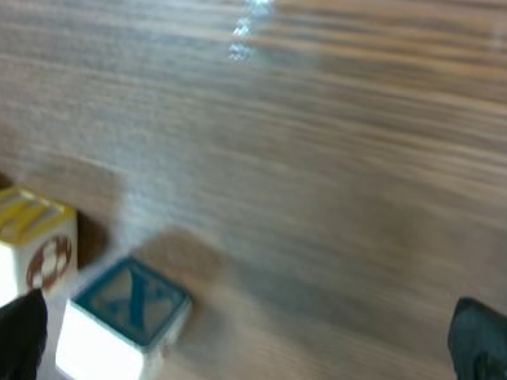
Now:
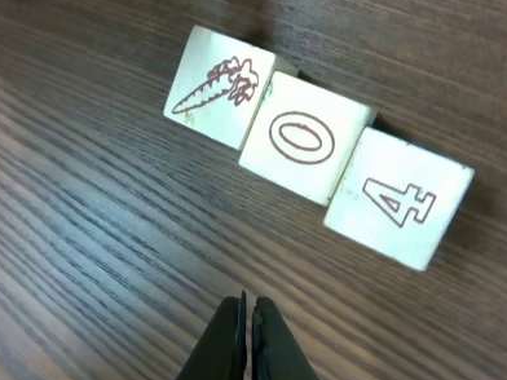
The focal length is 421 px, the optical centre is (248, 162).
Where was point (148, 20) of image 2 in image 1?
out of view
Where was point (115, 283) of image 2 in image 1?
out of view
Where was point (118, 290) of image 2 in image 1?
out of view
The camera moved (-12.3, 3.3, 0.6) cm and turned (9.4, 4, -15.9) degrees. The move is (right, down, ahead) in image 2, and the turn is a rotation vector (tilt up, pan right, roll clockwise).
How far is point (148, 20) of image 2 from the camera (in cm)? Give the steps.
Match in image 1: out of view, so can't triangulate
Depth by eye ≈ 16.7 cm
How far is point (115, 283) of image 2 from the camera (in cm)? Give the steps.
Match in image 1: out of view, so can't triangulate
Depth by eye ≈ 18.2 cm
